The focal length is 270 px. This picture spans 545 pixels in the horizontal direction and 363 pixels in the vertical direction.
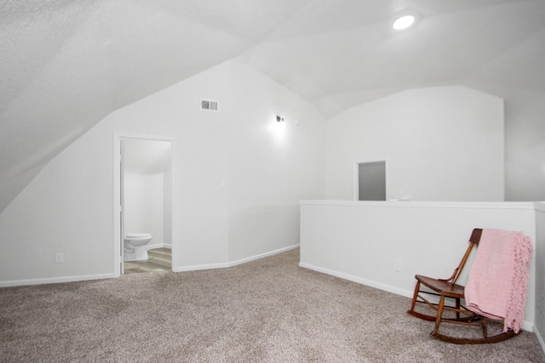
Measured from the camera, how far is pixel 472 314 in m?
2.25

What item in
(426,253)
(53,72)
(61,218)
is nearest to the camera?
(53,72)

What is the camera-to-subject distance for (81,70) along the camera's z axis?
1.93 m

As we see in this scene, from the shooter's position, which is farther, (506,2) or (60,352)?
(506,2)

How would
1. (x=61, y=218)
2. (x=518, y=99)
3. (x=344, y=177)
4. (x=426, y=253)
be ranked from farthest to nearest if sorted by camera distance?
(x=344, y=177) > (x=518, y=99) > (x=61, y=218) > (x=426, y=253)

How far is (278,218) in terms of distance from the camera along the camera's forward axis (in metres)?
4.90

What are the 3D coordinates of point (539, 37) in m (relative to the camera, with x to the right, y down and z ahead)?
(2.89, -1.56, 2.96)

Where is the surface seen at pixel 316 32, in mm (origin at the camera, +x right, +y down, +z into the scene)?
(529, -1797, 3299)

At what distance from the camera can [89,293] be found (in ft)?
9.43

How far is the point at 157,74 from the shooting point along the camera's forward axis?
2986 millimetres

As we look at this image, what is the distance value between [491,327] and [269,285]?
6.64 feet

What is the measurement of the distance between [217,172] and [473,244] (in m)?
3.05

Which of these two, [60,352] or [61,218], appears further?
[61,218]

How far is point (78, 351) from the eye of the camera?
1825mm

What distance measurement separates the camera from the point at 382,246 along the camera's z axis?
3.02 m

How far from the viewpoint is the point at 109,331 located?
2.09 metres

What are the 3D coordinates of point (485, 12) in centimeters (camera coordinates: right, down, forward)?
(218, -173, 280)

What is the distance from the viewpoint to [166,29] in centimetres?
222

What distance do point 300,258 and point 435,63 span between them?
136 inches

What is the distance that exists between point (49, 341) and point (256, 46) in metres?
3.69

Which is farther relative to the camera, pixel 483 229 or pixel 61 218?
pixel 61 218

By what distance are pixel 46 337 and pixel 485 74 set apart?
573cm

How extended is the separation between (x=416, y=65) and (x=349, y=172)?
2.41 meters
